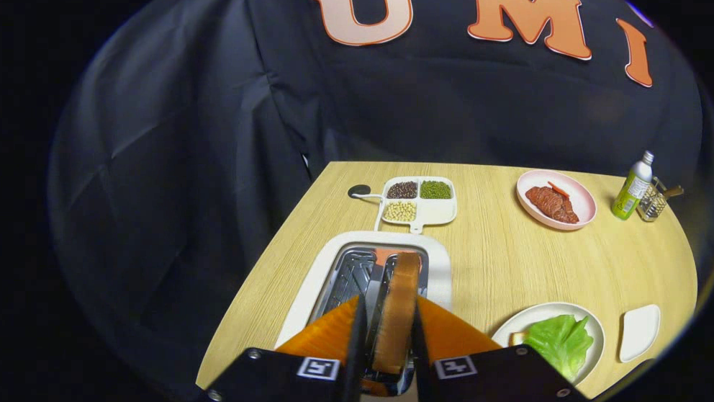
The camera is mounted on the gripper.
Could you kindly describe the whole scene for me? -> A light wooden table stands in front of a dark cloth hung with orange letters, and a gripper with orange fingers reaches in from the bottom over a metal tray in a white surround. On the table are a divided white dish with beans or grains, a pink bowl of reddish food, and a round plate with leafy greens. A green bottle with a white top stands near the right edge of the table.
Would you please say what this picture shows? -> It shows a gripper working above a light wooden table set with various foods and containers, in front of a dark cloth backdrop.
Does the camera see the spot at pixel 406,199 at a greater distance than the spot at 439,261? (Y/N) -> Y
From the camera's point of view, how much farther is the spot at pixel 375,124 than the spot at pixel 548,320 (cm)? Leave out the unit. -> 54.4
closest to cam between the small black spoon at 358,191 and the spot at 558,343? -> spot at 558,343
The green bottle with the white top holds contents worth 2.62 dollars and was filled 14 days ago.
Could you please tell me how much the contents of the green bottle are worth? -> The contents of the green bottle are worth 2.62 dollars.
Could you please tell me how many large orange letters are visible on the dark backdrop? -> There are three large orange letters on the dark backdrop.
